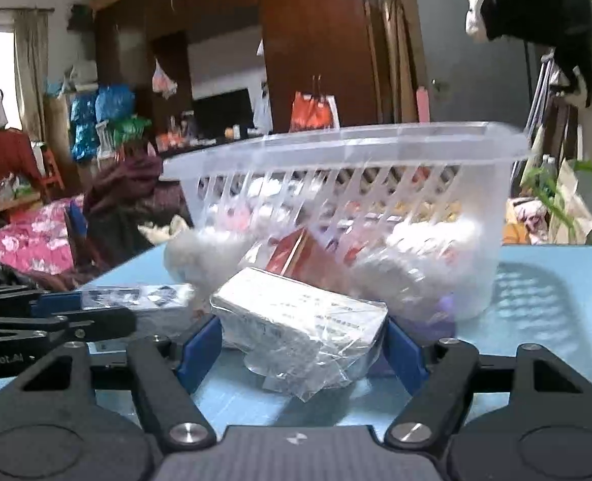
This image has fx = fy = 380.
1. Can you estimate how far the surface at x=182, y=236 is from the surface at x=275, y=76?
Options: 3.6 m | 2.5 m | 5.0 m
2.5 m
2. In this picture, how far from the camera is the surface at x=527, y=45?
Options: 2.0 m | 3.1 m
2.0 m
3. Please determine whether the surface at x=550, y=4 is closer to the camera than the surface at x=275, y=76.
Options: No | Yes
Yes
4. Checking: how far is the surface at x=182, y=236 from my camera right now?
0.3 m
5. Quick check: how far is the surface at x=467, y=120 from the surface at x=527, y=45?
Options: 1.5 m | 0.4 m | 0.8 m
0.8 m
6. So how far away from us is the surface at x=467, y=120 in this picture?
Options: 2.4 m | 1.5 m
2.4 m
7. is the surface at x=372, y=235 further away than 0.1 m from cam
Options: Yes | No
Yes
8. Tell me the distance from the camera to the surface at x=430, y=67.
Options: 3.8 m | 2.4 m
2.4 m
